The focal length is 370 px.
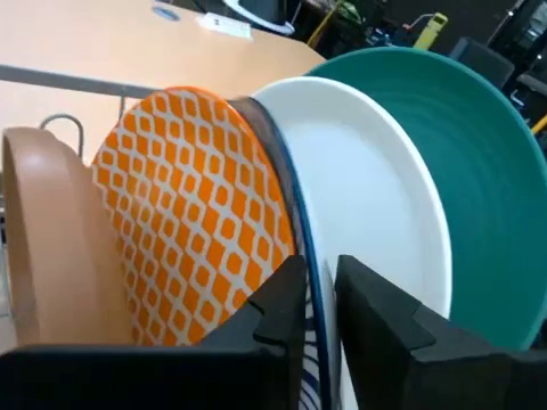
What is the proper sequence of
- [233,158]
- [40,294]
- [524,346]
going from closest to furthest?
[40,294] < [233,158] < [524,346]

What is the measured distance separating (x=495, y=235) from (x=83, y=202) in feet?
0.70

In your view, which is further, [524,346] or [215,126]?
[524,346]

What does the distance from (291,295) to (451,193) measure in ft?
0.63

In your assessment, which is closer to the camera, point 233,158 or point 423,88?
point 233,158

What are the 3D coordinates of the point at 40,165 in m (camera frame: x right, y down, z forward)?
(-0.078, -0.013, 0.123)

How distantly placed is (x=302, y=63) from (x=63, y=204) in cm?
118.8

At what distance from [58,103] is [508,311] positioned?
528 mm

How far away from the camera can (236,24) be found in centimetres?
117.8

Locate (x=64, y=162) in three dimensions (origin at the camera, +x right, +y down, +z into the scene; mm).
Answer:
(-73, -15, 129)

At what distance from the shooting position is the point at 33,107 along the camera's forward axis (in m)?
0.45

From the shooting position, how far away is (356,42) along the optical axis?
88.88 inches

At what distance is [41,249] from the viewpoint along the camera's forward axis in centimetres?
10.4

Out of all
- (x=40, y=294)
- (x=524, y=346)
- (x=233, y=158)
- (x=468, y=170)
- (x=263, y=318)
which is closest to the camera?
(x=263, y=318)

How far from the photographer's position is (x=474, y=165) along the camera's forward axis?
8.81 inches

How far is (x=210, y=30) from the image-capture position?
1.03m

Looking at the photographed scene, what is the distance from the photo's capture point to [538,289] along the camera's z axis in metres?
0.19

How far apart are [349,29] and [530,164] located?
92.09 inches

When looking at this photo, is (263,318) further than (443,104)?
No

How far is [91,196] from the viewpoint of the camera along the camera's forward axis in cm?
13.0

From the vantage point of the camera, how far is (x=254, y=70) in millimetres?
931

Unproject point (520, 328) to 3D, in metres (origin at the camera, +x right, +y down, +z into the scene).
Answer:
(0.130, 0.065, 0.190)

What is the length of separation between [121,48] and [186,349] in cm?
77.1
